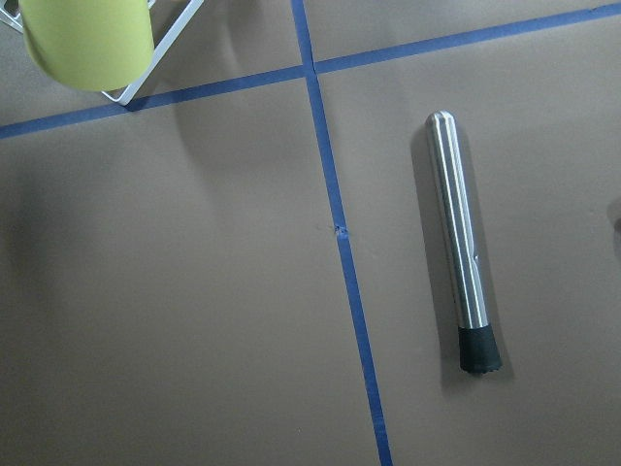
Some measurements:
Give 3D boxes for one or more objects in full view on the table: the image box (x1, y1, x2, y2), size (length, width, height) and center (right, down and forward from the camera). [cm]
metal muddler: [426, 111, 502, 373]; [20.5, 2.8, 2.2]; [12.0, 0.8, 36.2] cm

